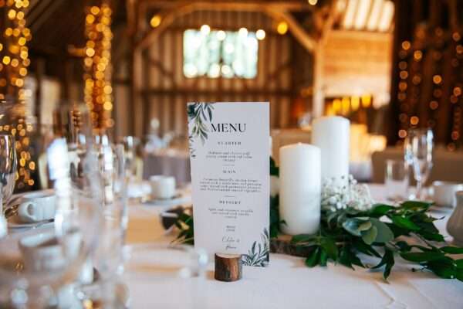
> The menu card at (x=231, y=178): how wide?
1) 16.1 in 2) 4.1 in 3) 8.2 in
2
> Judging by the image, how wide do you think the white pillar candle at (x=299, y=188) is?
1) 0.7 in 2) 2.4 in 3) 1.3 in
2
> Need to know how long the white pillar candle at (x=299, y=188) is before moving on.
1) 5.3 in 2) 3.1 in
1
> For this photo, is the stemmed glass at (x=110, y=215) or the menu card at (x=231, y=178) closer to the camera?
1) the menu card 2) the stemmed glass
2
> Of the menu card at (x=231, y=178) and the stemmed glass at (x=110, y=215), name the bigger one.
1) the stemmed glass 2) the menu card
2
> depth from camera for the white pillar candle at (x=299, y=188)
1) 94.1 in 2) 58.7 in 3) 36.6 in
3
